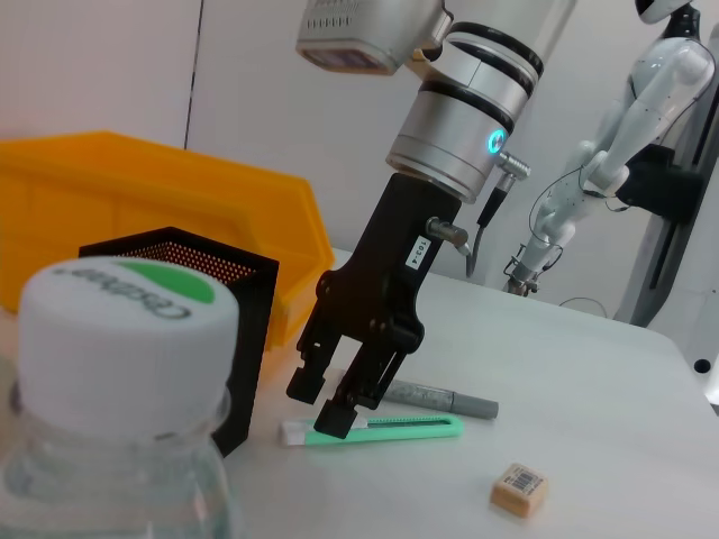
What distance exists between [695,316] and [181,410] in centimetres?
199.1

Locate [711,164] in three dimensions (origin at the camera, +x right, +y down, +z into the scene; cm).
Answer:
(92.6, -27.9, 178.0)

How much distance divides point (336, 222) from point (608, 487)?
0.486 m

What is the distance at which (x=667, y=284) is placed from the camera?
6.102ft

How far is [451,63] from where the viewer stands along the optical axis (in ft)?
1.143

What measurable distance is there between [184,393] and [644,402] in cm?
53.3

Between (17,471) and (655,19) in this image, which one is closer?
(17,471)

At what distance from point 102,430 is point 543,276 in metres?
2.193

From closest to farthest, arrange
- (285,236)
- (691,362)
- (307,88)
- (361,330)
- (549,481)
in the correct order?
(361,330) → (549,481) → (285,236) → (307,88) → (691,362)

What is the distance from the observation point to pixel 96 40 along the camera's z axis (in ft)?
2.006

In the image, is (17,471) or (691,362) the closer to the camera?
(17,471)

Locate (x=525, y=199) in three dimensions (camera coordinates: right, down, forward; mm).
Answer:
(535, -226, 2120)

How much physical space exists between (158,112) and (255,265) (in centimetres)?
44.6

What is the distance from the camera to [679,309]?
73.15 inches

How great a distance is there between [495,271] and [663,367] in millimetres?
1558

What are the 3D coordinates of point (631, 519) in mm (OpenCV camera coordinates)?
(160, 141, 395)

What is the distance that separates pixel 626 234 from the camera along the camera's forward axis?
2.106 m

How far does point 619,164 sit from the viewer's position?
1.731 meters

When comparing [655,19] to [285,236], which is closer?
[285,236]

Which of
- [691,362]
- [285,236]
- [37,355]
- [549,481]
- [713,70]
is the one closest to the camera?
[37,355]

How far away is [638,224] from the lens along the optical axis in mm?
2089

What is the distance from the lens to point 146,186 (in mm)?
428

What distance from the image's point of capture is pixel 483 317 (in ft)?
2.235
